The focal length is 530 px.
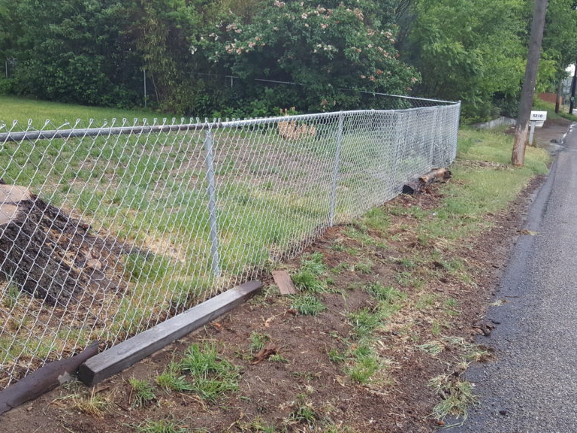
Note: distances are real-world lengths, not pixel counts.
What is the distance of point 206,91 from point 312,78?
3841 mm

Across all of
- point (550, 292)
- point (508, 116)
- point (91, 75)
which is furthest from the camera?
point (508, 116)

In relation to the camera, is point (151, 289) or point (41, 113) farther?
point (41, 113)

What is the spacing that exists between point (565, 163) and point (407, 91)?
15.8 ft

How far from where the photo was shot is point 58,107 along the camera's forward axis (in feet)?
50.8

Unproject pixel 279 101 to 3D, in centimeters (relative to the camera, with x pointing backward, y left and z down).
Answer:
(-1380, 23, -298)

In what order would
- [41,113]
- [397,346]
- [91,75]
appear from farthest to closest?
[91,75]
[41,113]
[397,346]

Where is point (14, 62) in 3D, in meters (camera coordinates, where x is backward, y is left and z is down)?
(-19.91, 10.44, -5.86)

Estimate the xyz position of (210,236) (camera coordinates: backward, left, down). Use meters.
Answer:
(-4.25, 0.63, 0.16)

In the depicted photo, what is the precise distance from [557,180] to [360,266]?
8.66 meters

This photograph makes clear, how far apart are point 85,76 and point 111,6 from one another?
2350 millimetres

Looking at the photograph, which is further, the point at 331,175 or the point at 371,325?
the point at 331,175

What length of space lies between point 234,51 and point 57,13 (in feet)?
23.4

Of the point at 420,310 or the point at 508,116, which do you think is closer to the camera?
the point at 420,310

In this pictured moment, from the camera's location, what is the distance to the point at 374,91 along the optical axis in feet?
45.6

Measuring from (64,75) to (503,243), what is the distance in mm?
15198

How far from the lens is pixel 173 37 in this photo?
15647 millimetres

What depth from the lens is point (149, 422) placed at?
271 centimetres

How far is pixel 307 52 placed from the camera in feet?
42.6

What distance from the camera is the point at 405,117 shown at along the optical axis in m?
8.53

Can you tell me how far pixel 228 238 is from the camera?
16.8 feet

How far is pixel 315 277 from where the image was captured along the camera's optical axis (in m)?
4.73

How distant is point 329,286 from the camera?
468 cm
